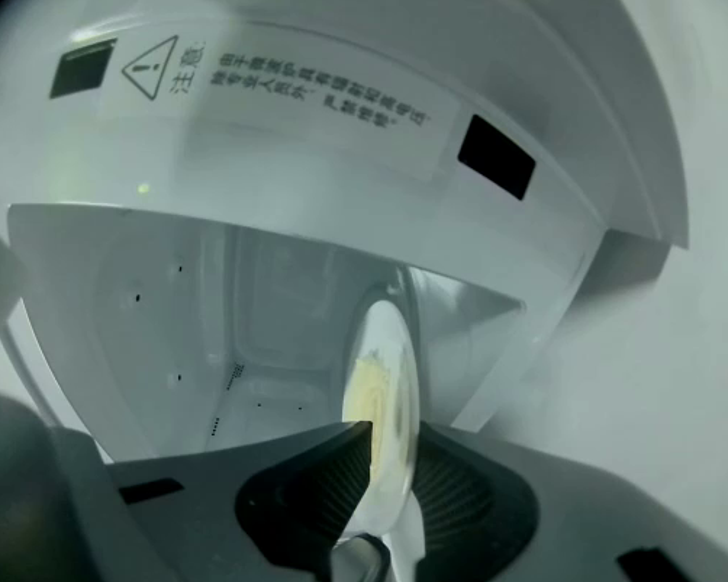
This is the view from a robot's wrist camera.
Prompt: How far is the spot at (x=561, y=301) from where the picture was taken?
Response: Roughly 7 cm.

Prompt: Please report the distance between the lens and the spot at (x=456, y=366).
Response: Roughly 9 cm.

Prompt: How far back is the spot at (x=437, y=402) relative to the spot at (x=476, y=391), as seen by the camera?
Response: Roughly 2 cm.

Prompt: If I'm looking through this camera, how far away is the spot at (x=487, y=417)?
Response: Roughly 9 cm.

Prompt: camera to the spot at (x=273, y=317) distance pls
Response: Roughly 32 cm.

